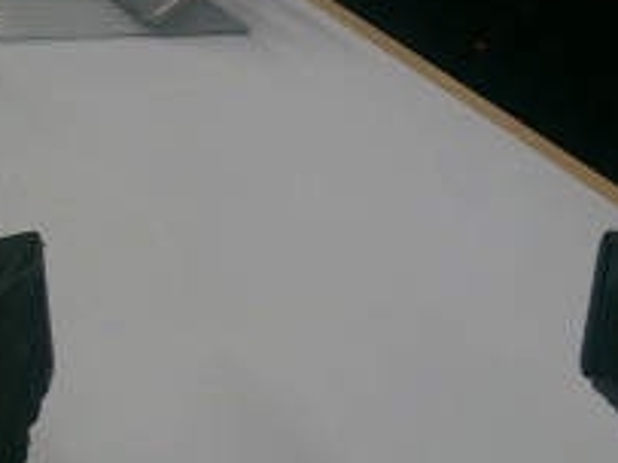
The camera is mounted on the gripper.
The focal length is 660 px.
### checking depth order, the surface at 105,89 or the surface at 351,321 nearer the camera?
The surface at 351,321

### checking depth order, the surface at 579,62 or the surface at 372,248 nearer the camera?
The surface at 372,248

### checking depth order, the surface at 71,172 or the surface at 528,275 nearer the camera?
The surface at 71,172

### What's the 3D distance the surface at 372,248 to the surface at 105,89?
16.0 centimeters

